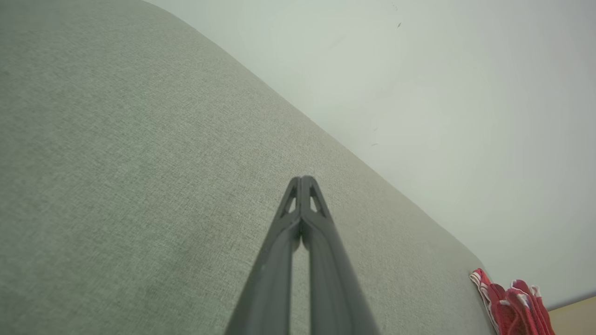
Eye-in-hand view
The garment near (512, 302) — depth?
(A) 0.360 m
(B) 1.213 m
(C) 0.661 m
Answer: (A) 0.360 m
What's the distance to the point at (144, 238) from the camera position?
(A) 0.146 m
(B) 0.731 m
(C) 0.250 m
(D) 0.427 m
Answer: (A) 0.146 m
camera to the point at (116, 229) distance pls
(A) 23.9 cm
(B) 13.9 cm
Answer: (B) 13.9 cm
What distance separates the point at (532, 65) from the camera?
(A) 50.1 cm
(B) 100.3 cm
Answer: (A) 50.1 cm
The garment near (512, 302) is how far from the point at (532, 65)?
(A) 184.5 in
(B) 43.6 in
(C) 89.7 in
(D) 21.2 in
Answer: (D) 21.2 in
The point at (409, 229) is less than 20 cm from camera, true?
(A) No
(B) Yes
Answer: (A) No
